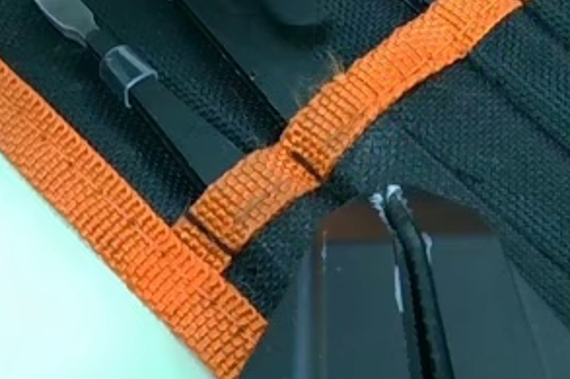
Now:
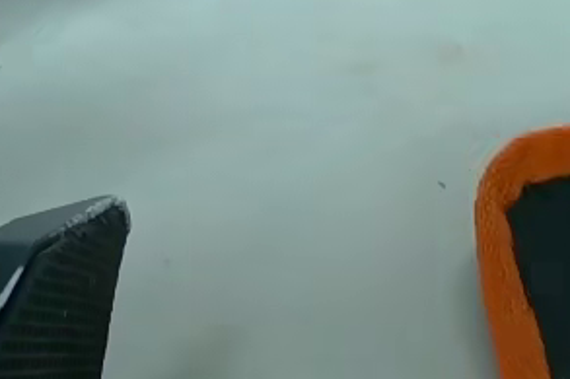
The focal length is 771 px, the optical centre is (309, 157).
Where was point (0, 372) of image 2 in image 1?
on the gripper
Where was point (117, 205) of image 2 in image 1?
on the gripper
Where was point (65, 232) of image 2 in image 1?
on the gripper
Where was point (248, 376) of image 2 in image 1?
out of view
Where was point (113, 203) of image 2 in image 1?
out of view
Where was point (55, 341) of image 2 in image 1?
on the gripper
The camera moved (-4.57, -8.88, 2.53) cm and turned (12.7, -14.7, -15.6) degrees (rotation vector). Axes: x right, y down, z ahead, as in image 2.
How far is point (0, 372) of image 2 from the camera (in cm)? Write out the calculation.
Match in image 1: it moves with the camera, so can't triangulate
Estimated depth ≈ 6.3 cm
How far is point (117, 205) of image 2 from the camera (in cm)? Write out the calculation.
Match in image 1: it moves with the camera, so can't triangulate
Estimated depth ≈ 10.1 cm
